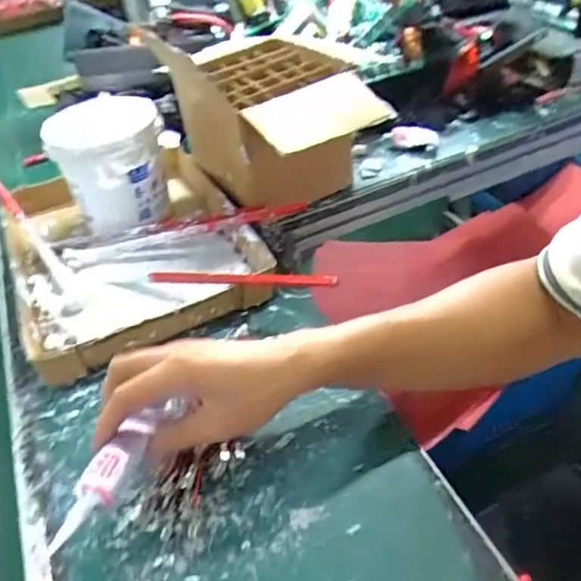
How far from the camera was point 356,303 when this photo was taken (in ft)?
3.501

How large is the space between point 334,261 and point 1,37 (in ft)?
4.534

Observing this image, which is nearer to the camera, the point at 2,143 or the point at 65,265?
the point at 65,265

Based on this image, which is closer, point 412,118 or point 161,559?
point 161,559

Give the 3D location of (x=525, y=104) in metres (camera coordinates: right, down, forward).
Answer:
(0.326, -0.258, 0.774)

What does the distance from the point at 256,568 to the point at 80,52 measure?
780 millimetres

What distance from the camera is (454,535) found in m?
0.375

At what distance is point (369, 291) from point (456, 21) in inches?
19.37

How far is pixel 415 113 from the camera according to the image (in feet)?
2.380

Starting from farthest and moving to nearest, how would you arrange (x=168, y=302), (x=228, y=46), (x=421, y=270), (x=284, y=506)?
(x=421, y=270) → (x=228, y=46) → (x=168, y=302) → (x=284, y=506)

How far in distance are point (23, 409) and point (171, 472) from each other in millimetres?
169

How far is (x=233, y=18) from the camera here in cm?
74.6

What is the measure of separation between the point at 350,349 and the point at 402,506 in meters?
0.116

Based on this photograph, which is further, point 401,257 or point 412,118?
point 401,257

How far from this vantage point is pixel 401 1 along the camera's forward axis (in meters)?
0.680

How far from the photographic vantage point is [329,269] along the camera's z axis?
107.1cm

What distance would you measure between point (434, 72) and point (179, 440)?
60.5 centimetres

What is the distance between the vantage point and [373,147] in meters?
0.718

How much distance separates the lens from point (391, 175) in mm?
676

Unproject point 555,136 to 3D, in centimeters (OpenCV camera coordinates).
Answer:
(35.5, -20.7, 74.8)

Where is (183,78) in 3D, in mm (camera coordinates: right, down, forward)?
(-119, -235, 620)

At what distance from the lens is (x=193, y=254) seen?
2.047ft

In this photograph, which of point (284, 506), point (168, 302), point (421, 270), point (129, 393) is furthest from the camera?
point (421, 270)
